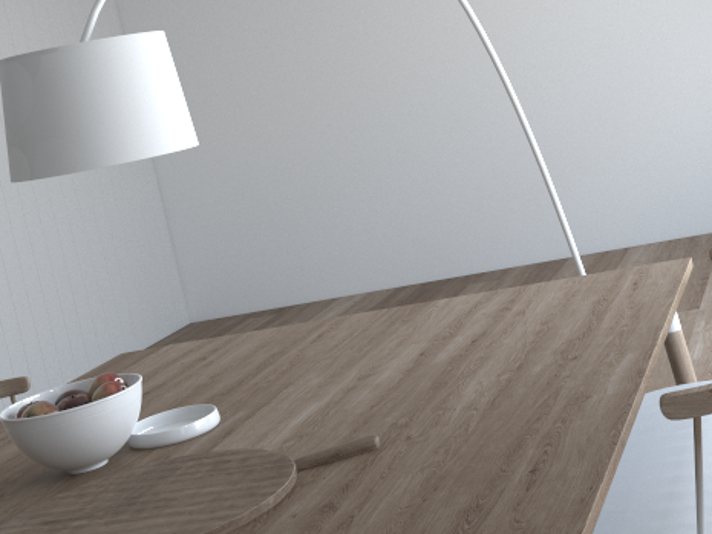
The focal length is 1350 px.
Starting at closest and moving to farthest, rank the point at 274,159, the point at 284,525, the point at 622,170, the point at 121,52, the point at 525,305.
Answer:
the point at 284,525 < the point at 121,52 < the point at 525,305 < the point at 622,170 < the point at 274,159

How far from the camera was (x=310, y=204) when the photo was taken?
9.33 m

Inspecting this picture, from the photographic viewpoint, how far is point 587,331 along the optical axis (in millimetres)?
3246

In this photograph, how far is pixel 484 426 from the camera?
2.66 metres

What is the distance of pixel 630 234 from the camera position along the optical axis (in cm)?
867

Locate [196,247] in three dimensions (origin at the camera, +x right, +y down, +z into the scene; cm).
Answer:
(-112, -15, 966)

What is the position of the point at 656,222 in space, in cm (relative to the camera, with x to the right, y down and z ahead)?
(193, -28, 860)

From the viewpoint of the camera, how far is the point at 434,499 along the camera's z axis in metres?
2.30

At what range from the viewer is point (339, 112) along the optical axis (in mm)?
9127

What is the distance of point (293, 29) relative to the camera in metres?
9.11

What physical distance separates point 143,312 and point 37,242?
1214mm

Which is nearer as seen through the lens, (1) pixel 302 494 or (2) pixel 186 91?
(1) pixel 302 494

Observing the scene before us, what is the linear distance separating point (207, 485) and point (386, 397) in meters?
0.57

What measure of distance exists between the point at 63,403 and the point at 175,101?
0.74 meters

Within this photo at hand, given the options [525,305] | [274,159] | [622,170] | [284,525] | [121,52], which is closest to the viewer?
[284,525]

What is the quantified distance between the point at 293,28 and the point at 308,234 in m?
1.42

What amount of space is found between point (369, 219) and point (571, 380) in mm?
6408

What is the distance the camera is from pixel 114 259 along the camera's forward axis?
29.4ft

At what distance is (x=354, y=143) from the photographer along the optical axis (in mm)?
9133

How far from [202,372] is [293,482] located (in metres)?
1.33

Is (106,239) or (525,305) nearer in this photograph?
(525,305)

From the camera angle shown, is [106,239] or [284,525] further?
[106,239]

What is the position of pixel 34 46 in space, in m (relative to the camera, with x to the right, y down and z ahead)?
(-1.99, -1.37, 8.44)
